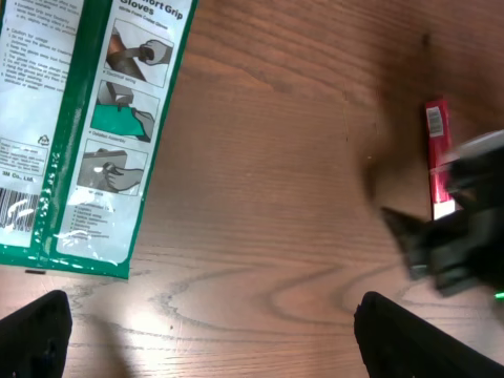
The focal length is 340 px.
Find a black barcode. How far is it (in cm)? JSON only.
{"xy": [11, 205], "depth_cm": 26.5}
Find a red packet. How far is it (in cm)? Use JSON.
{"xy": [437, 106], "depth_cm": 38.4}
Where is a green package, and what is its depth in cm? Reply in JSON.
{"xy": [87, 53], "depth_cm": 25.9}
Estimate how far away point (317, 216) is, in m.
0.372
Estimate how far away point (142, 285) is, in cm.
32.8
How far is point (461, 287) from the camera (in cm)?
29.3
